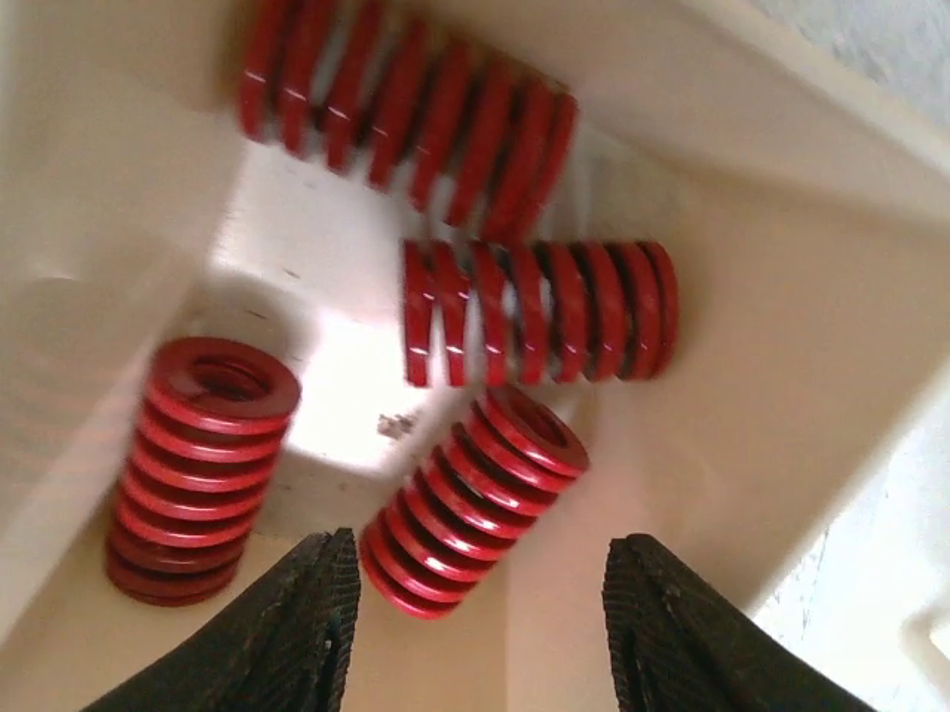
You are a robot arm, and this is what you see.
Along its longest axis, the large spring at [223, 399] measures 6 cm.
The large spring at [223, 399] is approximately 3 cm in width.
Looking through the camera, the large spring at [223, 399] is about 12 cm away.
